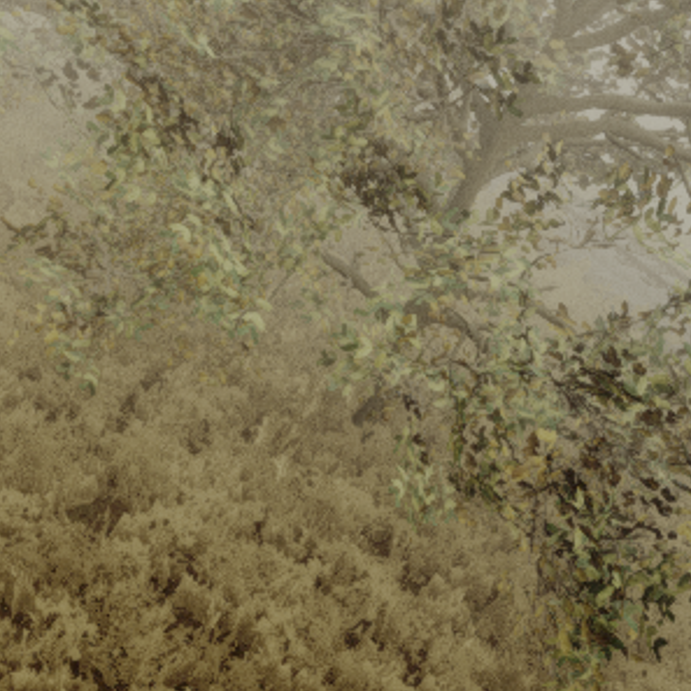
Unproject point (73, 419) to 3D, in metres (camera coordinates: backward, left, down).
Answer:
(-7.54, 2.68, 0.68)

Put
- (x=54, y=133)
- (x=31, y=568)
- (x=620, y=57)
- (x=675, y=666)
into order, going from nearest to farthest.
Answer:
(x=620, y=57) → (x=31, y=568) → (x=675, y=666) → (x=54, y=133)

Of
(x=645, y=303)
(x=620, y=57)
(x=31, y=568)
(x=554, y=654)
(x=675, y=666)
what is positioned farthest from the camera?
(x=645, y=303)

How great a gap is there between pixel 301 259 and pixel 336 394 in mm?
3340

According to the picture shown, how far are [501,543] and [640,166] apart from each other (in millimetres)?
4846

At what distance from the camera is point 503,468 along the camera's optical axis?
225 inches

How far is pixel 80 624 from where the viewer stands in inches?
220

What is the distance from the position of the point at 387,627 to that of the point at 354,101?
466cm

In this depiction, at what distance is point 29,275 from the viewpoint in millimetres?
5965

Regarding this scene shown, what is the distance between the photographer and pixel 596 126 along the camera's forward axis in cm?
696

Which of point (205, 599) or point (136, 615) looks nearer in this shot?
point (136, 615)

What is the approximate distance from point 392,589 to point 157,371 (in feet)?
12.2

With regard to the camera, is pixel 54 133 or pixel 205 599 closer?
pixel 205 599

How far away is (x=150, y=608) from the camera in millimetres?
5860

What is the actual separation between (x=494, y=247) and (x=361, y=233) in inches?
334

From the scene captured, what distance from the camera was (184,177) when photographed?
16.7ft

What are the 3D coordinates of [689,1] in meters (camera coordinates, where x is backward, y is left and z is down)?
(-5.58, -2.75, -2.76)

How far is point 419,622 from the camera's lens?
6992 millimetres

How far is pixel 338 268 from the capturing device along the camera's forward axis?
7.86 m

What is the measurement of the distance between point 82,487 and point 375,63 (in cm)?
428

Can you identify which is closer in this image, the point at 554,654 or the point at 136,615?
the point at 554,654

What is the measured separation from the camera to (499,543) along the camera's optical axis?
858 centimetres

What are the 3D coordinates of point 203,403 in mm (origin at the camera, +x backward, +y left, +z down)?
(-7979, 1482, 555)
